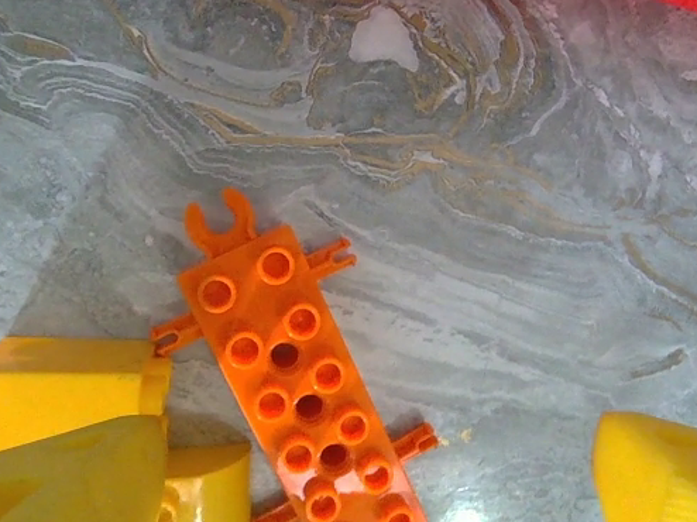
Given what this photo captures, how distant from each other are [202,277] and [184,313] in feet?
0.066

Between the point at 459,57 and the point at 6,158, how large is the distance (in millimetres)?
131

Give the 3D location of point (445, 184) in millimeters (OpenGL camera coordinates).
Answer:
(30, 24, -172)

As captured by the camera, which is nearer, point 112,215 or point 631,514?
point 631,514

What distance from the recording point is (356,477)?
15.5 centimetres

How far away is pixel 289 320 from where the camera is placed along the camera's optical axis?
14.8cm

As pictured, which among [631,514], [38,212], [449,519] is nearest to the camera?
[631,514]

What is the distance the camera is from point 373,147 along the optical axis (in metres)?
0.166

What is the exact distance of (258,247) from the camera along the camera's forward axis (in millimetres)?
144

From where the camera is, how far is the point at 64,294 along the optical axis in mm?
152

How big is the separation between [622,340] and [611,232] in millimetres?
39

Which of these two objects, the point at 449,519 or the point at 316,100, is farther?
the point at 449,519

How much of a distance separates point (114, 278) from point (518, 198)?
12.4cm

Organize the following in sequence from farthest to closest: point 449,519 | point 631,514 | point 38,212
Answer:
1. point 449,519
2. point 38,212
3. point 631,514

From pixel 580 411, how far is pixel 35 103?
193 mm

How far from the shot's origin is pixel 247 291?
0.478ft

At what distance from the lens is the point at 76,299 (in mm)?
153

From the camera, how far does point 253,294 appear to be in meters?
0.146

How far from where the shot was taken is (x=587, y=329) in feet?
0.617

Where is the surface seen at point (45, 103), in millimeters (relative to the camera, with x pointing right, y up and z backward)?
(-80, 41, -146)

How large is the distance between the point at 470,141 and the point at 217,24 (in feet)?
0.270

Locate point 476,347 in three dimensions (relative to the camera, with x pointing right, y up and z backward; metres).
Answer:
(0.041, -0.028, -0.180)

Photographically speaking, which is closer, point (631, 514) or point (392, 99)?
point (631, 514)
